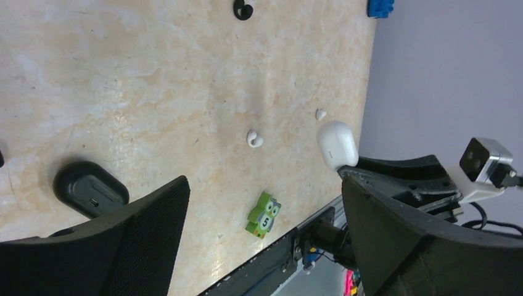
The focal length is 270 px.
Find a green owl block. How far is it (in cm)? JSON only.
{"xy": [264, 213], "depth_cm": 44.5}
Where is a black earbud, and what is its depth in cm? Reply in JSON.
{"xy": [242, 12], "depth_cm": 33.7}
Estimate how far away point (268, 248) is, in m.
0.510
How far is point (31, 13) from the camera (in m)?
0.191
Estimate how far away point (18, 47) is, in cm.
18.9
